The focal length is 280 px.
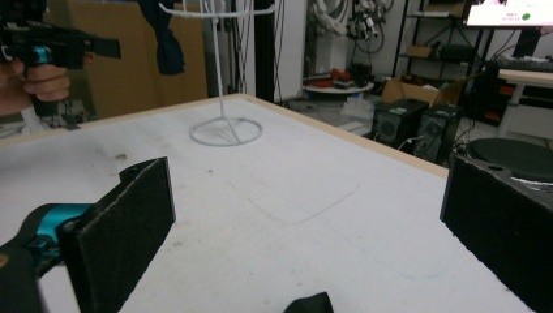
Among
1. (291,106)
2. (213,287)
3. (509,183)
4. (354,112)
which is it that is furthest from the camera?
(291,106)

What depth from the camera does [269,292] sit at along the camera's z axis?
0.770 ft

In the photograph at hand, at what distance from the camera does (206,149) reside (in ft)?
1.573

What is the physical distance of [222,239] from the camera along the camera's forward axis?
289mm

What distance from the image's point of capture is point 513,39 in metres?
2.390

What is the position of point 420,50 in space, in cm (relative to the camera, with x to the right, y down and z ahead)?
(150.4, -111.0, 293.0)

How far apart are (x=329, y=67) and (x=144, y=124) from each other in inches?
119.96

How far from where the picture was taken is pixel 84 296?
0.052 metres

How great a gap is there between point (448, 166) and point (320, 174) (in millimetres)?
1714

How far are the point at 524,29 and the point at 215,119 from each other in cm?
151.6

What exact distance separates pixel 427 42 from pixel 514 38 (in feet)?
2.790

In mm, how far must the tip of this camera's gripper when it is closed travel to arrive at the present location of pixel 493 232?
63

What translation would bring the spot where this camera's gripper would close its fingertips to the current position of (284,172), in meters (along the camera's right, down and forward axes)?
(0.004, 0.015, 0.298)

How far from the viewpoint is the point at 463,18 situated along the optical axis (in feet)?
4.528

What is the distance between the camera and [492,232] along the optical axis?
0.234 feet

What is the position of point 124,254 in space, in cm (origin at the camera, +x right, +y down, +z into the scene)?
(-3.4, 2.2, 6.4)

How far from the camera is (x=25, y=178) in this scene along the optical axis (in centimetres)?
39.4

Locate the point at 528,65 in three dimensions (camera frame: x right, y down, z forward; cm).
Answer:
(105.8, -38.1, 117.8)

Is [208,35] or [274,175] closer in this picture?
[274,175]

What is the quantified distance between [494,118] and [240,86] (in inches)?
86.18

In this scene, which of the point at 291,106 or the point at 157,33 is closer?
the point at 157,33

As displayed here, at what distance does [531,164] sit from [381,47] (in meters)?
2.868

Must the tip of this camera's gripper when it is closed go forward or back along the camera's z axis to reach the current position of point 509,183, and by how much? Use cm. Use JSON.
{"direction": "back", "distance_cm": 4.5}

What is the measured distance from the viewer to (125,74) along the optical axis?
1.804 m

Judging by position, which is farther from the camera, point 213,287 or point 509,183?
point 213,287

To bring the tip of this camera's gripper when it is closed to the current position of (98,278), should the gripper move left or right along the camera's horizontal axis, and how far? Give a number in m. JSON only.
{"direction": "left", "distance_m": 0.043}

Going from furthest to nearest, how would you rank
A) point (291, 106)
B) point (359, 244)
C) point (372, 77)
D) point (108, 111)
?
point (372, 77)
point (291, 106)
point (108, 111)
point (359, 244)
